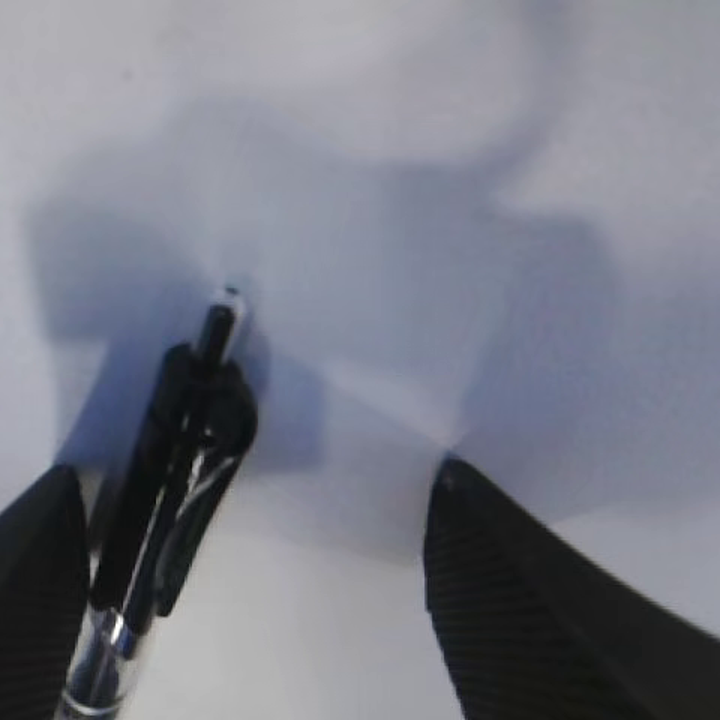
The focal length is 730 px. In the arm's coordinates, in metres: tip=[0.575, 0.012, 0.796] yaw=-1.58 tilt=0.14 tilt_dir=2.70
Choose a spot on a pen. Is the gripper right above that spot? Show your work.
Pen: at (200, 423)
Going straight down, the gripper lands at: (253, 485)
Offset right in the picture ≈ -0.007 m
Offset up in the picture ≈ 0.019 m
Picture right, in the arm's axes = (cos(yaw), sin(yaw)) = (cos(-1.58), sin(-1.58)) = (-0.009, -1.000)
Picture up, in the arm's axes = (-sin(yaw), cos(yaw)) = (1.000, -0.009)
Move = offset right × picture right + offset up × picture up = -0.007 × (-0.009, -1.000) + 0.019 × (1.000, -0.009) = (0.019, 0.007) m
New position = tip + move = (0.575, 0.012) + (0.019, 0.007) = (0.594, 0.019) m
Distance to move = √(0.019² + 0.007²) = 0.02025 m
Lined up (within 0.02 m)? 0.02025 ≥ 0.02, so no
